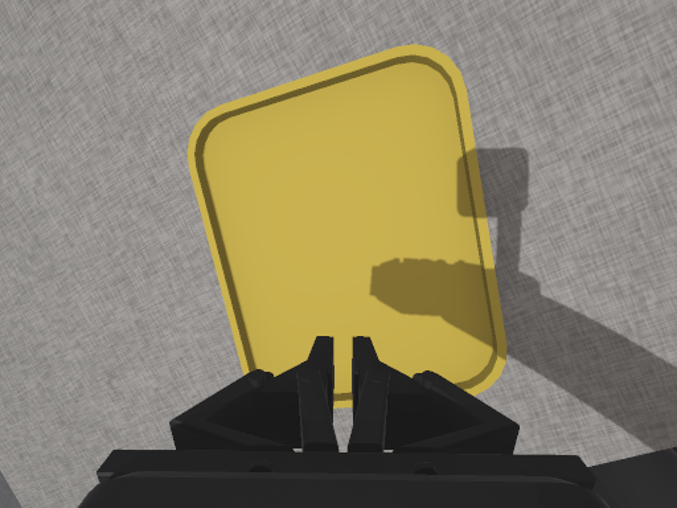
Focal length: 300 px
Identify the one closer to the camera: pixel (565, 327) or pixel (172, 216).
Pixel (565, 327)
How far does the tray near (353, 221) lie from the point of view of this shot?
Roughly 10.6in
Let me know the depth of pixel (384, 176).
Roughly 10.2in
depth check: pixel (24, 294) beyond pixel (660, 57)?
Yes
